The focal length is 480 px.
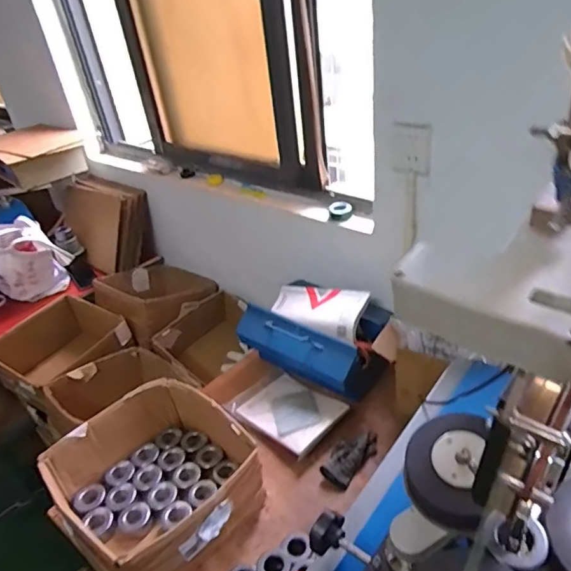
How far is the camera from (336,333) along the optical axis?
113.2cm

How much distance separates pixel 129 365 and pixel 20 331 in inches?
15.68

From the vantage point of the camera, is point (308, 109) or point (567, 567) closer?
point (567, 567)

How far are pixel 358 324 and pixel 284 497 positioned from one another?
43.0 centimetres

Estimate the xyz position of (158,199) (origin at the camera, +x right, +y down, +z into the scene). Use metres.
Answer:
(-0.466, -0.316, 1.824)

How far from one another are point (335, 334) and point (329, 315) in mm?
74

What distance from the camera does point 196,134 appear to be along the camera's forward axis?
68.18 inches

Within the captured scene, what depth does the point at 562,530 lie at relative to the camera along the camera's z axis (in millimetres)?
451

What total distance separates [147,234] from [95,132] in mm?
452

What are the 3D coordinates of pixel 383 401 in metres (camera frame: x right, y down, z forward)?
(0.242, 0.286, 1.138)

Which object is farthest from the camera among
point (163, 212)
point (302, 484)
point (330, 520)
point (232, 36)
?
point (163, 212)

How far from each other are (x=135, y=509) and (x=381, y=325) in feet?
2.201

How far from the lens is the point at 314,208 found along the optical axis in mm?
1329

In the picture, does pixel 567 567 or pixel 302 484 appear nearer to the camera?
pixel 567 567

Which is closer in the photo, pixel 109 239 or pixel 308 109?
pixel 308 109

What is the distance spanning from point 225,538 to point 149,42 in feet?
5.001

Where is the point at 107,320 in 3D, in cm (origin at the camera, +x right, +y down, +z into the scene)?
(-61.5, 12.6, 170.2)

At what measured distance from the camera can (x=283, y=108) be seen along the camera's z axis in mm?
1352

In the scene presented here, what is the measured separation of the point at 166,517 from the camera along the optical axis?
3.119ft

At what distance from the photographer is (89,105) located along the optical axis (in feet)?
6.416

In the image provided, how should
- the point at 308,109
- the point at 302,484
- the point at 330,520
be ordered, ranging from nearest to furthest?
the point at 330,520, the point at 302,484, the point at 308,109

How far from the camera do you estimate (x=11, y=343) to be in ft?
5.176

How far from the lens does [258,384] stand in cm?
129.9
